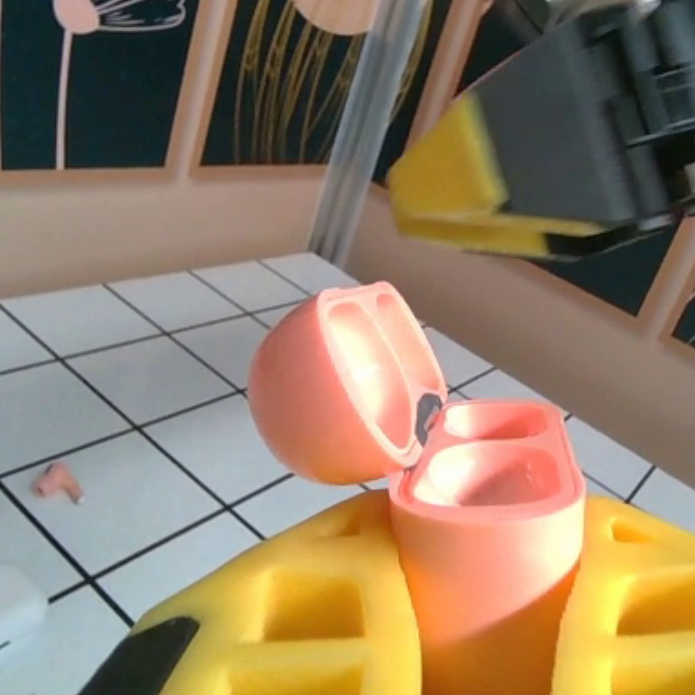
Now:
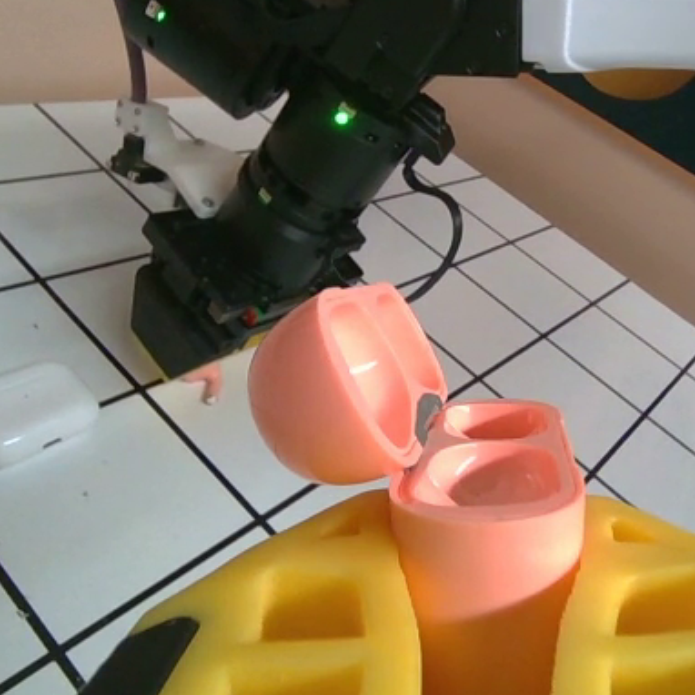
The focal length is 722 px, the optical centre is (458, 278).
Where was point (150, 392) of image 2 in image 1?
[99, 581]
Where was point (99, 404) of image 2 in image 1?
[47, 601]
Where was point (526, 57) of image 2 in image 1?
moved
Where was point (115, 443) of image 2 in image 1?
[64, 638]
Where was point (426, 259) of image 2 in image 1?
hidden
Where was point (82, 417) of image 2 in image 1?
[31, 616]
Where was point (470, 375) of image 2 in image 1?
hidden
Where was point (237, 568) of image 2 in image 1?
on the gripper
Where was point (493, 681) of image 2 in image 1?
moved
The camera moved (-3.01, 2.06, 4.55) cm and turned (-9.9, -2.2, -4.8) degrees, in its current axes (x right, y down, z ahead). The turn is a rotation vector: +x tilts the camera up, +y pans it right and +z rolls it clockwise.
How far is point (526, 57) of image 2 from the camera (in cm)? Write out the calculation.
In image 1: it moved, so can't triangulate
Estimated depth ≈ 26.4 cm
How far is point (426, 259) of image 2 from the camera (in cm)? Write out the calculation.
In image 1: hidden, so can't triangulate
Estimated depth ≈ 61.2 cm
